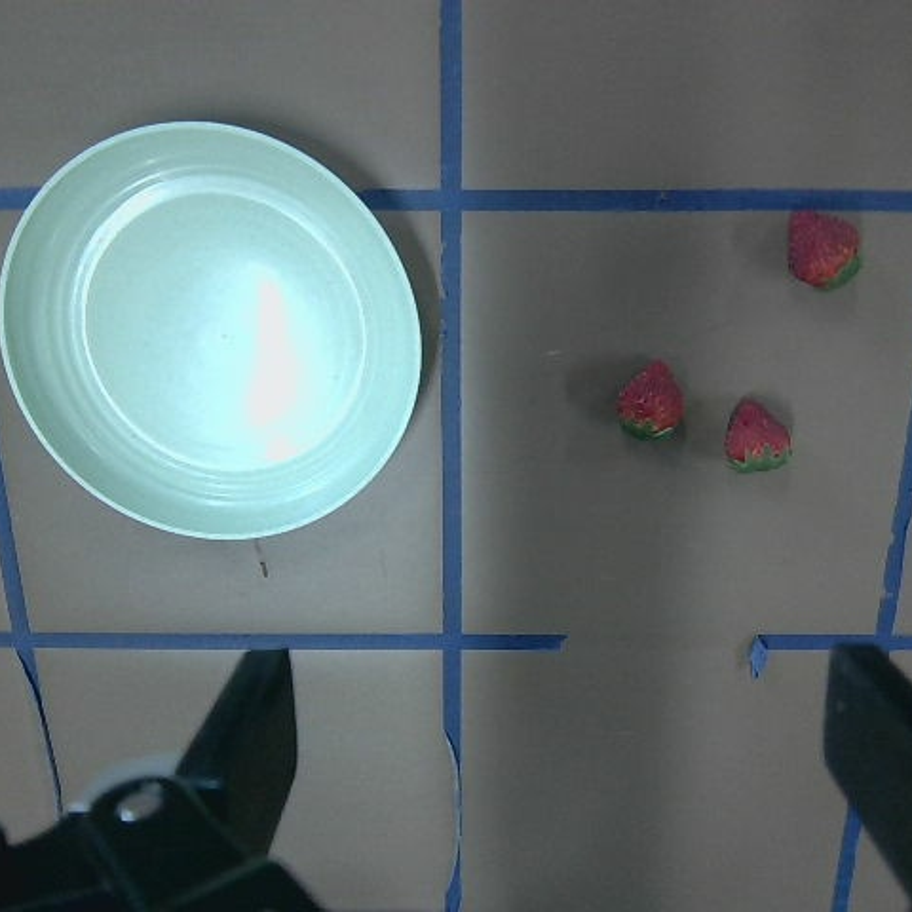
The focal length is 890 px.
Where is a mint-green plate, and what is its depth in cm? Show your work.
Pixel: (209, 323)
Edge pixels: (0, 329), (418, 329)
Size in the image = 418 − 0 = 418 px
True size ≈ 19.5 cm
Depth = focal length × true size ÷ size in the image = 890 × 19.5 ÷ 418 = 41.5 cm
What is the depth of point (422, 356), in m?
0.441
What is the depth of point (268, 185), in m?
0.409
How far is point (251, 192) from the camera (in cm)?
41.2
